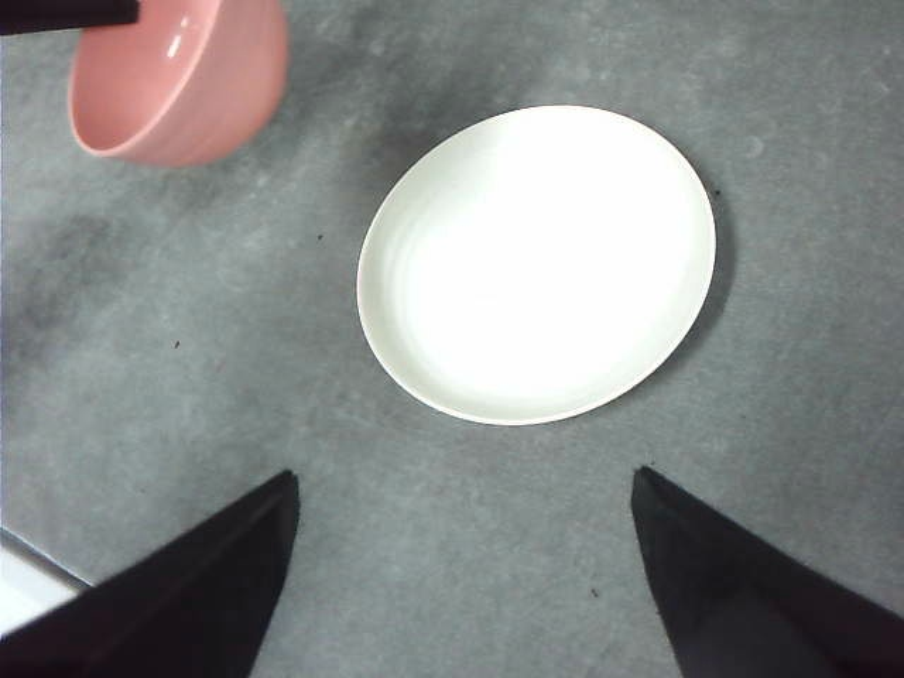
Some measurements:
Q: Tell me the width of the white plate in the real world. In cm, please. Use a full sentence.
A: To fit around the white plate, the fingers should spread 19.9 centimetres.
